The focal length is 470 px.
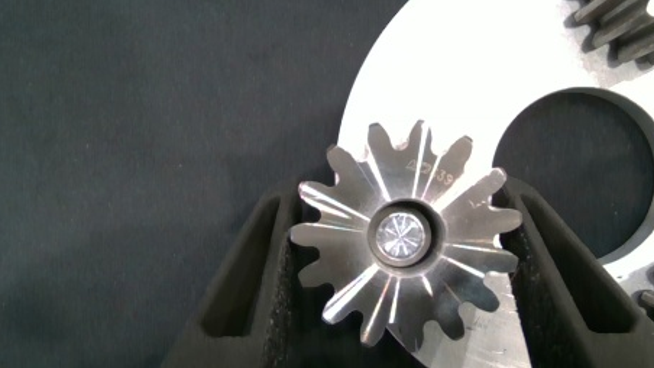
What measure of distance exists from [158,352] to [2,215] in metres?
0.06

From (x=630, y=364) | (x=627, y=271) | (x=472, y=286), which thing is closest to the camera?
(x=630, y=364)

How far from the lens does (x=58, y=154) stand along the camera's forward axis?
14.4 cm

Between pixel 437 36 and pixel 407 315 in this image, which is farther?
pixel 437 36

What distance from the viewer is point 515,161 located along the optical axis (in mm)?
133

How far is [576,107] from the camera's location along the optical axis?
131 millimetres

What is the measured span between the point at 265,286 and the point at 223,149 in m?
0.06

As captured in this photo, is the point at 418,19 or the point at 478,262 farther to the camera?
the point at 418,19

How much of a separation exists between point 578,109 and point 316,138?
2.96 inches

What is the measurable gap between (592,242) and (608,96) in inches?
1.64

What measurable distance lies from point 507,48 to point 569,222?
2.08 inches

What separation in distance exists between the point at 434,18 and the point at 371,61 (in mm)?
20

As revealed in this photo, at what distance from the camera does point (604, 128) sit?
0.13 meters

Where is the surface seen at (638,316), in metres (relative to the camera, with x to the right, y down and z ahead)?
(0.052, 0.022, 0.075)

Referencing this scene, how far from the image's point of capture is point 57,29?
0.14 m

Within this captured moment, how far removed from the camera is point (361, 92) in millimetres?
131

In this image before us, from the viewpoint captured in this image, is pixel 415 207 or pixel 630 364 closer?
pixel 630 364

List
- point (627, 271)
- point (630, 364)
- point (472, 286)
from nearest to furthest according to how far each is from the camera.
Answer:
point (630, 364) < point (472, 286) < point (627, 271)

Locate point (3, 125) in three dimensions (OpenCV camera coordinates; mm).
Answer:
(-96, -17, 145)

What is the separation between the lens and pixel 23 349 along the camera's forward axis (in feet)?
0.48

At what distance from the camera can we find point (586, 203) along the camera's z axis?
0.13m

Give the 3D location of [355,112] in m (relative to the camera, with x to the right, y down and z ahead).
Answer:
(0.008, -0.020, 0.131)

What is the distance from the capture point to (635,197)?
0.13 meters
